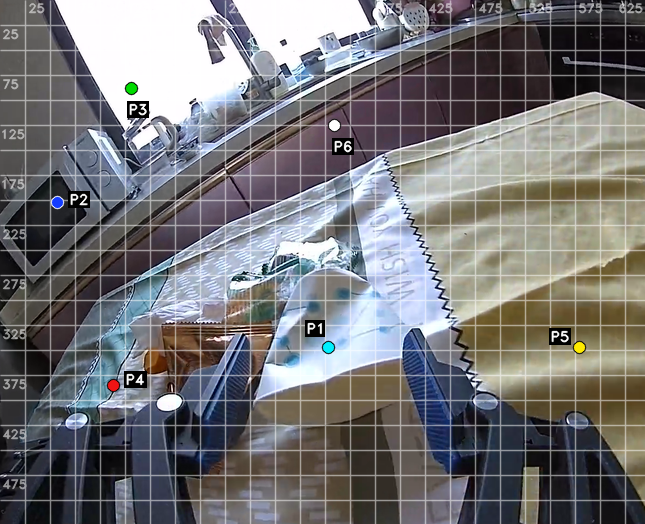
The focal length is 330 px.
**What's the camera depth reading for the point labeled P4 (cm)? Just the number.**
30.2

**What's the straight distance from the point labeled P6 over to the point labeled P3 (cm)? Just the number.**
94.9

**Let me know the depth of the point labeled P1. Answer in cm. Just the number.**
16.7

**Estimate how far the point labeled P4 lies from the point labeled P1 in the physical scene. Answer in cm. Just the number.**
29.1

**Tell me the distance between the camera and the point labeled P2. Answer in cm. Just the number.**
71.7

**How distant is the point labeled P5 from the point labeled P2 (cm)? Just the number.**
109.0

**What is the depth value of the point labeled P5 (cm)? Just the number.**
13.0

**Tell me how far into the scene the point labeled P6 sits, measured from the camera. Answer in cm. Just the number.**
81.4

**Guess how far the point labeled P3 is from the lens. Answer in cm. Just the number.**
108.3

